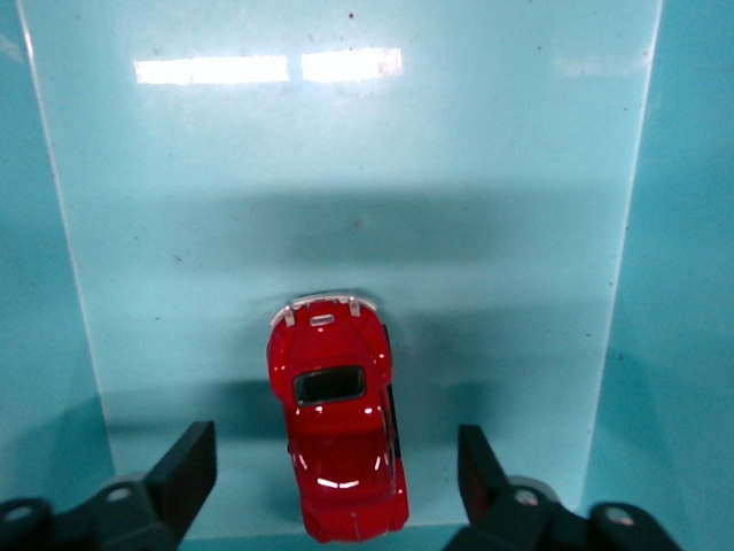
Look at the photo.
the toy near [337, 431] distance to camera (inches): 6.1
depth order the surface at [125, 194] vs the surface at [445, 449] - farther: surface at [445, 449]
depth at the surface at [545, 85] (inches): 6.3
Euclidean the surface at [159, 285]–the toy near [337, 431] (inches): 3.5
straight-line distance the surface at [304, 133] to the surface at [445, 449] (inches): 5.9
